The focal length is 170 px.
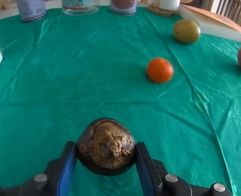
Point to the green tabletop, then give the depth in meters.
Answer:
[80,76], 0.202 meters

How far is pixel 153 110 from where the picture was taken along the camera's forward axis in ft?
0.588

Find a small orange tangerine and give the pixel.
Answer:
[160,70]

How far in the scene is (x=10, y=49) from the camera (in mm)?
232

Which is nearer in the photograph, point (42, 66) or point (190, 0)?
point (42, 66)

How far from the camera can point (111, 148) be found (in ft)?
0.328

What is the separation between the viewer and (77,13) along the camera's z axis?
32.4 cm

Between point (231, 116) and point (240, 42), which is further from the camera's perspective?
point (240, 42)

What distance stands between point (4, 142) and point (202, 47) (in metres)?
0.353

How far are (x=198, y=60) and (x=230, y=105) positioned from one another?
3.88 inches

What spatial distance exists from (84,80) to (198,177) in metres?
0.166

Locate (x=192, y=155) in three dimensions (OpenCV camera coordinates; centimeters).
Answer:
(7.3, 5.6, 14.8)

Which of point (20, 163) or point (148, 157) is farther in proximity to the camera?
point (20, 163)

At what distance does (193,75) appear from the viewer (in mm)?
228

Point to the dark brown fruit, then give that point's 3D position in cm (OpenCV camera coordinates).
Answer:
(105, 149), at (-0.9, 3.2, 10.2)

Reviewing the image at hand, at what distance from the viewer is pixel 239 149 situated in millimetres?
156

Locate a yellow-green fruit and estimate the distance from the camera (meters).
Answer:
[186,31], 0.264 meters

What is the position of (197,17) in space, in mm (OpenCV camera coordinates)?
(194, -198, 345)

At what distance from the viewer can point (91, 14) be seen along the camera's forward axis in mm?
335

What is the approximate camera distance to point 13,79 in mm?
189

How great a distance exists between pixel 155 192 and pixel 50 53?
0.759 feet
